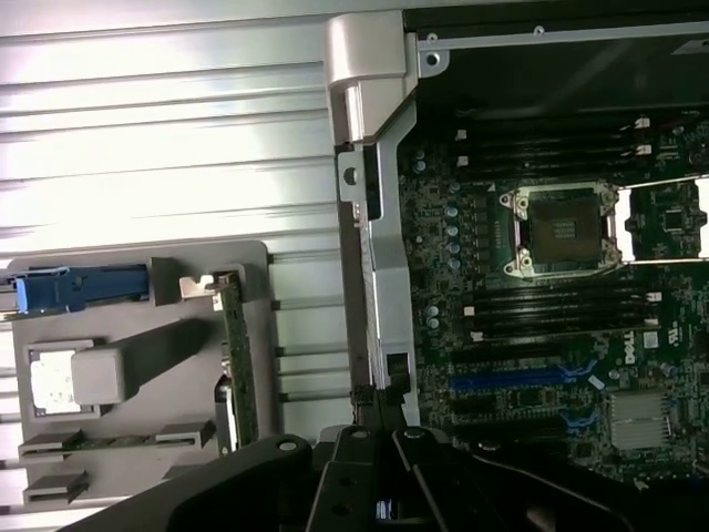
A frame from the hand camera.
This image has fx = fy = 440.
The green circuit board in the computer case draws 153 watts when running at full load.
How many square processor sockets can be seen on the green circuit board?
There is one processor socket.
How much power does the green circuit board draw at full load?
It draws 153 watts at full load.
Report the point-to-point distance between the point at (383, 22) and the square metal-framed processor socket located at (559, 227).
22.9 centimetres
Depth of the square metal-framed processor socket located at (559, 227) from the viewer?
34.9 centimetres
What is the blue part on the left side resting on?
A grey tray
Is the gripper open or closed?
Closed
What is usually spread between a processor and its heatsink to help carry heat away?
Thermal paste
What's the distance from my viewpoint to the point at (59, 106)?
36.7 centimetres
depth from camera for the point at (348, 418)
37.2 centimetres
